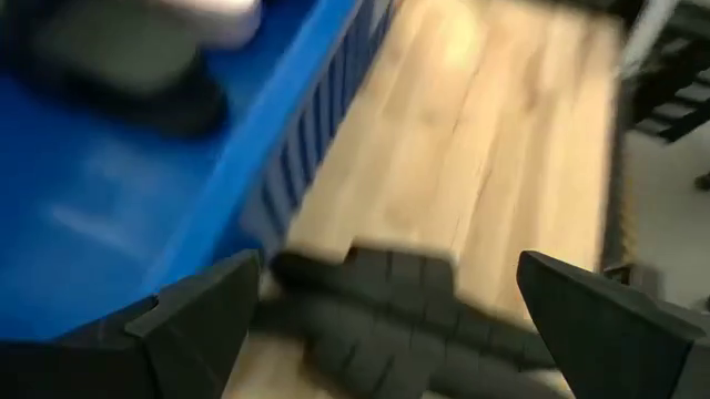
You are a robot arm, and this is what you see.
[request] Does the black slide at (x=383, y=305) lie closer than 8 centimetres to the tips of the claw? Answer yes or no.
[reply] no
